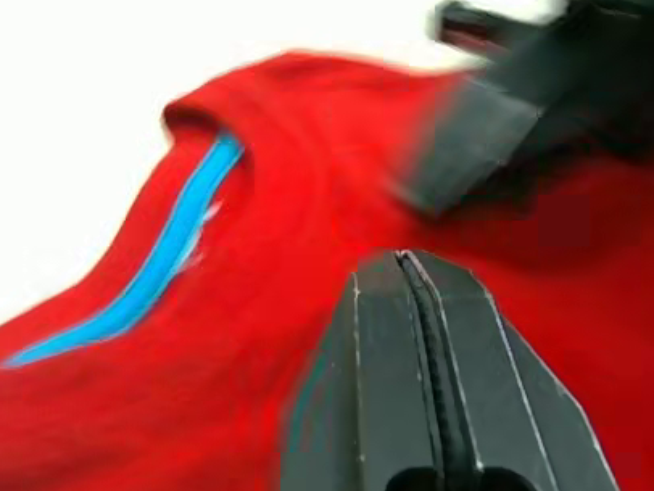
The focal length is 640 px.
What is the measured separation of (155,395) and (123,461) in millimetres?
12

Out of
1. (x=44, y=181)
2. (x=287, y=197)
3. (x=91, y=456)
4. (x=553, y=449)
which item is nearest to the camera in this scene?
(x=553, y=449)

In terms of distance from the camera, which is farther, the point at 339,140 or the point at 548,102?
the point at 339,140

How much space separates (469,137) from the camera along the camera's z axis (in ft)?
0.417

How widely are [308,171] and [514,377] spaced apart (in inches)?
4.02

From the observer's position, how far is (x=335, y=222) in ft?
0.465

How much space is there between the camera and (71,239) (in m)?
0.185

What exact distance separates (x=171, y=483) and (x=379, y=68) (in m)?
0.158

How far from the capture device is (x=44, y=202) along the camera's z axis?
0.656 feet

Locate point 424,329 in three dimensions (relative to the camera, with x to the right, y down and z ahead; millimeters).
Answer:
(11, 9, 71)

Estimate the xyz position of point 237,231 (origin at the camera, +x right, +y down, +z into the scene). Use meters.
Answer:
(-0.021, -0.003, 0.149)

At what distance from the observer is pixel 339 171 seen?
15.9 centimetres

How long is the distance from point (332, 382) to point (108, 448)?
5.3 centimetres

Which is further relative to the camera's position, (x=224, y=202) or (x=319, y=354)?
(x=224, y=202)

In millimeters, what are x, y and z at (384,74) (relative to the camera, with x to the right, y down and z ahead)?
(19, -58, 212)

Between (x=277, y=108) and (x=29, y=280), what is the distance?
85 mm

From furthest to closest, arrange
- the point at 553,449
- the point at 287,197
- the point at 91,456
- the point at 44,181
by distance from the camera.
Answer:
the point at 44,181, the point at 287,197, the point at 91,456, the point at 553,449

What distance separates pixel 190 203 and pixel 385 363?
106 mm

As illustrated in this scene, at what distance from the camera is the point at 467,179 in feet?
0.414

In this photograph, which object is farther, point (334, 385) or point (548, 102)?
point (548, 102)

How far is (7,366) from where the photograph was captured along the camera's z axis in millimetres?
120

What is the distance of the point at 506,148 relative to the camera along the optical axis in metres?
0.122

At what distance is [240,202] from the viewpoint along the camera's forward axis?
0.158 m
